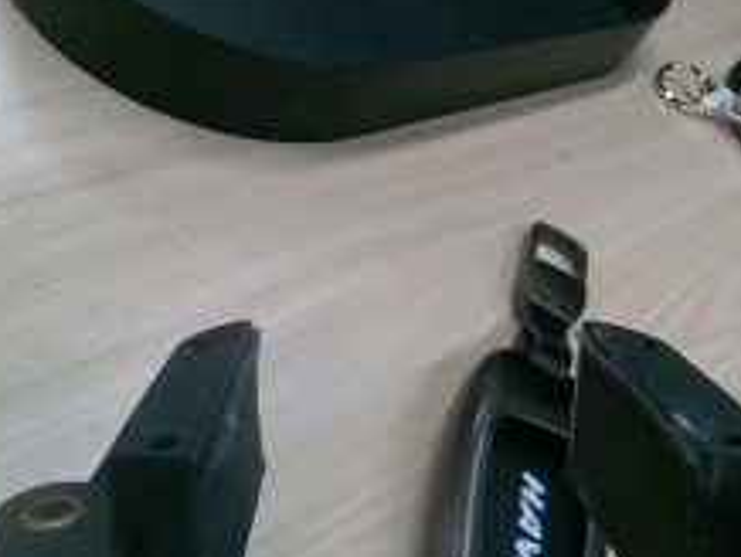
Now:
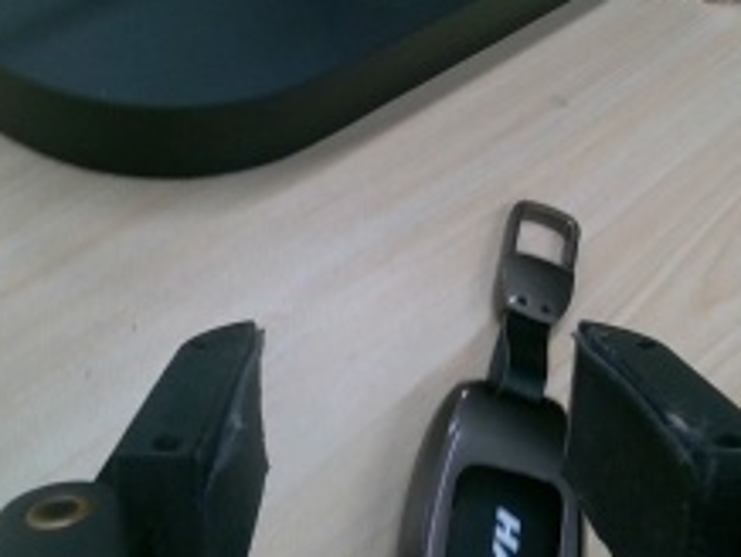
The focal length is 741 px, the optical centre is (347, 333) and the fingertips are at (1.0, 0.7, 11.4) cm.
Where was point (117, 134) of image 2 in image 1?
[171, 70]
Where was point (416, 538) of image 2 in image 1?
[452, 481]
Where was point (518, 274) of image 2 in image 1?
[539, 277]
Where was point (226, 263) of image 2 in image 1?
[271, 213]
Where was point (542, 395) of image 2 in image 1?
[566, 375]
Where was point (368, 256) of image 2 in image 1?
[402, 239]
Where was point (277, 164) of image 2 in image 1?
[320, 145]
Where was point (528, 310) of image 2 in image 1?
[550, 307]
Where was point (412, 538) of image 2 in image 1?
[448, 481]
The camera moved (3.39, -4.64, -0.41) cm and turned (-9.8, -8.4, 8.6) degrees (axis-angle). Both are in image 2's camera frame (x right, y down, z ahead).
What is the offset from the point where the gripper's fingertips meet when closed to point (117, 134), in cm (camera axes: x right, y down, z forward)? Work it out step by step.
In image 1: (171, 70)
Lens distortion: small
Corrected for the turn = (171, 70) rotated by (9.8, 8.4, -8.6) degrees = (225, -49)
Parallax in y = -49 − 134 = -183 px
Pixels from centre = -49 − 333 = -382 px
Depth = (focal length × move down − pixels from centre × move ahead) / parallax = (741 × (-4.64) − (-382) × (-0.41)) / (-183) = (-3438.24 − 156.62) / (-183) = -3594.86 / (-183) = 19.6 cm
Right of the camera = (x − centre x) × depth / focal length = (117 − 347) × 19.6 / 741 = -6.1 cm
Down from the camera = (y − centre y) × depth / focal length = (134 − 333) × 19.6 / 741 = -5.3 cm
Offset = (right, down, depth) − fingertips = (-6.1, -5.3, 19.6) − (1.0, 0.7, 11.4) = (-7.1, -6.0, 8.2) cm
Between the fingers? no
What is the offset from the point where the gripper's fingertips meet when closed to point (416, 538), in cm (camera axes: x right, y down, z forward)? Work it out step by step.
In image 1: (452, 481)
Lens distortion: small
Corrected for the turn = (452, 481) rotated by (9.8, 8.4, -8.6) degrees = (575, 330)
Parallax in y = 330 − 538 = -208 px
Pixels from centre = 330 − 333 = -3 px
Depth = (focal length × move down − pixels from centre × move ahead) / parallax = (741 × (-4.64) − (-3) × (-0.41)) / (-208) = (-3438.24 − 1.23) / (-208) = -3439.47 / (-208) = 16.5 cm
Right of the camera = (x − centre x) × depth / focal length = (416 − 347) × 16.5 / 741 = 1.5 cm
Down from the camera = (y − centre y) × depth / focal length = (538 − 333) × 16.5 / 741 = 4.6 cm
Offset = (right, down, depth) − fingertips = (1.5, 4.6, 16.5) − (1.0, 0.7, 11.4) = (0.5, 3.9, 5.1) cm
Between the fingers? no
